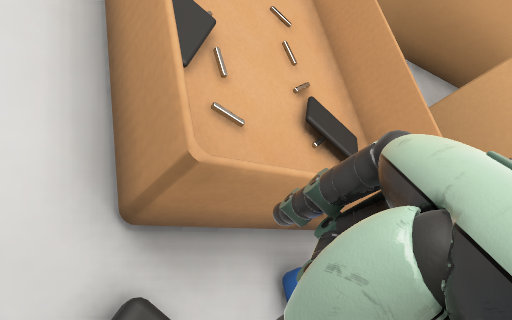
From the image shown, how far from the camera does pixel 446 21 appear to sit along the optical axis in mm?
690

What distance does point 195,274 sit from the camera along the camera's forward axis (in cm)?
26.6

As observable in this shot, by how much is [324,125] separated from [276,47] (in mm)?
116

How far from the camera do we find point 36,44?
273 mm

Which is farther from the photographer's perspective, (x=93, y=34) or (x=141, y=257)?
(x=93, y=34)

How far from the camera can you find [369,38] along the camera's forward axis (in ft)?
1.662

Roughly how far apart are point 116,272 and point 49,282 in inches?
1.42

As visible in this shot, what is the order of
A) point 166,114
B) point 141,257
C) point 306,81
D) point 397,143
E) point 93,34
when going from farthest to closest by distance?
point 306,81, point 93,34, point 141,257, point 166,114, point 397,143

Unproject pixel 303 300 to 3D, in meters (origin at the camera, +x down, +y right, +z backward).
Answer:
(0.029, 0.010, -0.083)

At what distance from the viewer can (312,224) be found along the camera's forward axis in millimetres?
337

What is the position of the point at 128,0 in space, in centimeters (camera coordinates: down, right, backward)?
(-11.3, -9.0, -28.4)

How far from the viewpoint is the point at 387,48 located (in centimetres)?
48.4

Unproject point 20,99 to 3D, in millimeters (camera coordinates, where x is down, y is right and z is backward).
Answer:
(-37, -145, -247)

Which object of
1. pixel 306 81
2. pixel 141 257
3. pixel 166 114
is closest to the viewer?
pixel 166 114

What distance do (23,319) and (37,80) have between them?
148mm

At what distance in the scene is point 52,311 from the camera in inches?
8.04

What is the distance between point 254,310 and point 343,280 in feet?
0.726

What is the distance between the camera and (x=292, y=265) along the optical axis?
0.325 m

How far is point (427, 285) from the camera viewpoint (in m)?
0.071

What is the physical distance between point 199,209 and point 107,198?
59 millimetres

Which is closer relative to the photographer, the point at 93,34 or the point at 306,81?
the point at 93,34

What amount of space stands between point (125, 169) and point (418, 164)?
19.6 centimetres

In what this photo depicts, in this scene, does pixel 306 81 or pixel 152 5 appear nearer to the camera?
pixel 152 5
